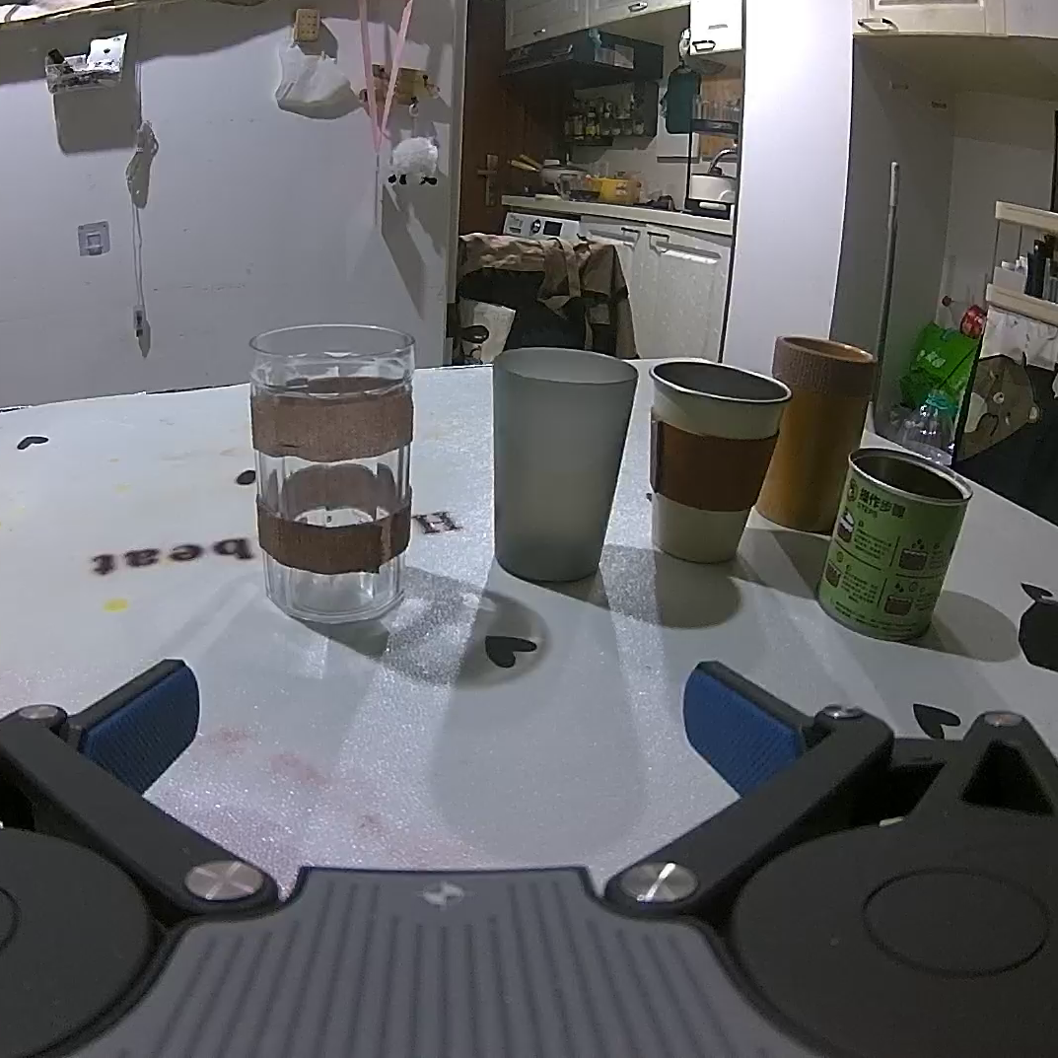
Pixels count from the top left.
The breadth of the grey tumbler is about 2.5 in.
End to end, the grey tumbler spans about 5.0 in.
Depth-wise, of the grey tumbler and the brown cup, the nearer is the grey tumbler.
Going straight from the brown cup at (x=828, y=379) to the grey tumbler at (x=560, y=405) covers 7.9 in.
